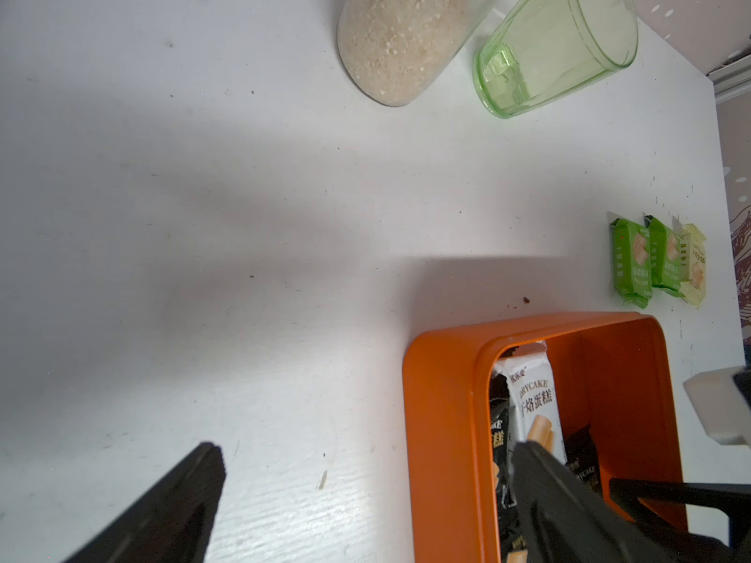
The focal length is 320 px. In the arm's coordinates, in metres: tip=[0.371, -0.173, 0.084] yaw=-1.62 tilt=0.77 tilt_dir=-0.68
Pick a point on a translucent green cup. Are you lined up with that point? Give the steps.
Translucent green cup: pixel (558, 43)
Spot straight below the gripper: (299, 402)
Offset right in the image ~ 0.128 m
Offset up in the image ~ 0.185 m
Image right, in the arm's axes = (cos(yaw), sin(yaw)) = (cos(-1.62), sin(-1.62)) = (-0.049, -0.999)
Image up, in the arm's axes = (-sin(yaw), cos(yaw)) = (0.999, -0.049)
Move = offset right * image right + offset up * image up = 0.128 * (-0.049, -0.999) + 0.185 * (0.999, -0.049) = (0.179, -0.137) m
Target = tip + move = (0.371, -0.173) + (0.179, -0.137) = (0.550, -0.310) m
Length of the move = sqrt(0.179**2 + (-0.137)**2) = 0.225 m
Lined up (within 0.02 m)? 0.225 >= 0.02, so no
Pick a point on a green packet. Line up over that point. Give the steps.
Green packet: pixel (664, 241)
Spot straight below the gripper: (299, 402)
Offset right in the image ~ 0.393 m
Offset up in the image ~ 0.113 m
Image right, in the arm's axes = (cos(yaw), sin(yaw)) = (cos(-1.62), sin(-1.62)) = (-0.049, -0.999)
Image up, in the arm's axes = (-sin(yaw), cos(yaw)) = (0.999, -0.049)
Move = offset right * image right + offset up * image up = 0.393 * (-0.049, -0.999) + 0.113 * (0.999, -0.049) = (0.094, -0.398) m
Target = tip + move = (0.371, -0.173) + (0.094, -0.398) = (0.465, -0.571) m
Length of the move = sqrt(0.094**2 + (-0.398)**2) = 0.409 m
Lined up already (within 0.02 m)? 0.409 >= 0.02, so no
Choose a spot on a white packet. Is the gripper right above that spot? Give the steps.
White packet: pixel (526, 370)
Spot straight below the gripper: (299, 402)
Offset right in the image ~ 0.125 m
Offset up in the image ~ 0.009 m
Image right, in the arm's axes = (cos(yaw), sin(yaw)) = (cos(-1.62), sin(-1.62)) = (-0.049, -0.999)
Image up, in the arm's axes = (-sin(yaw), cos(yaw)) = (0.999, -0.049)
Move = offset right * image right + offset up * image up = 0.125 * (-0.049, -0.999) + 0.009 * (0.999, -0.049) = (0.003, -0.125) m
Target = tip + move = (0.371, -0.173) + (0.003, -0.125) = (0.374, -0.298) m
Length of the move = sqrt(0.003**2 + (-0.125)**2) = 0.125 m
Lined up (within 0.02 m)? 0.125 >= 0.02, so no
